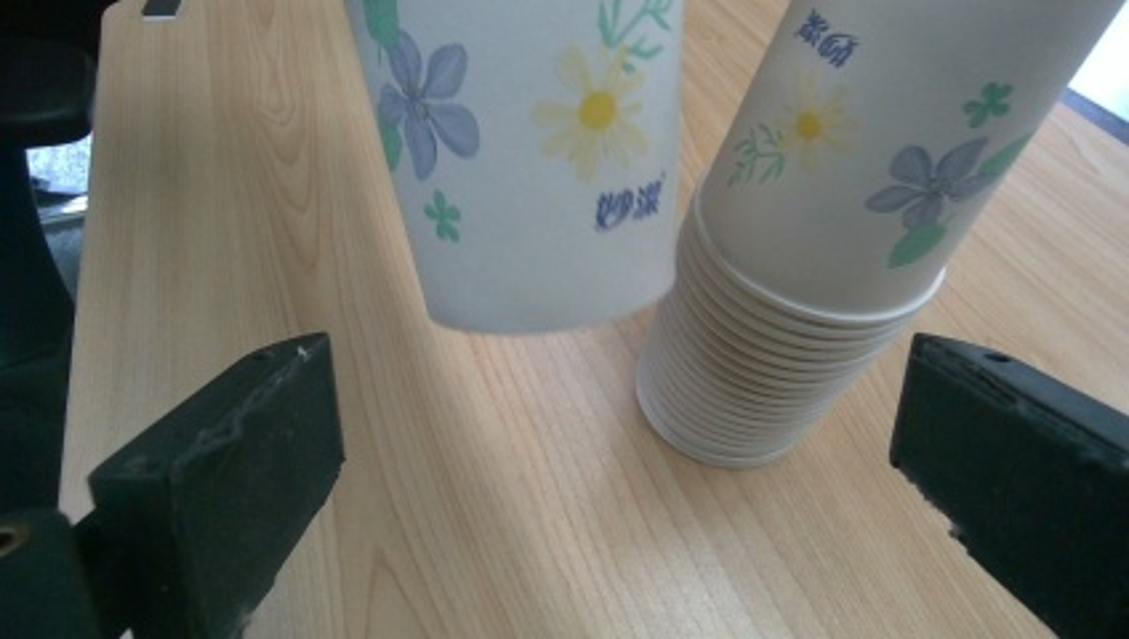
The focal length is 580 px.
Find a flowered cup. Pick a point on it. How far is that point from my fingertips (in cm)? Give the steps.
Where the fingertips would meet: at (609, 352), depth ~ 11.2 cm
Flowered cup: at (903, 94), depth ~ 10.7 cm
Forward = object depth - fingertip depth = 10.7 - 11.2 = -0.5 cm
Right of the fingertips ~ 5.5 cm
Down from the fingertips ~ -4.9 cm
Straight-line distance = sqrt(forward**2 + right**2 + down**2) = sqrt((-0.5)**2 + 5.5**2 + (-4.9)**2) = 7.4 cm
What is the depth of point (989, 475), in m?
0.075
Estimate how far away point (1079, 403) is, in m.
0.070
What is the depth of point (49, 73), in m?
0.341
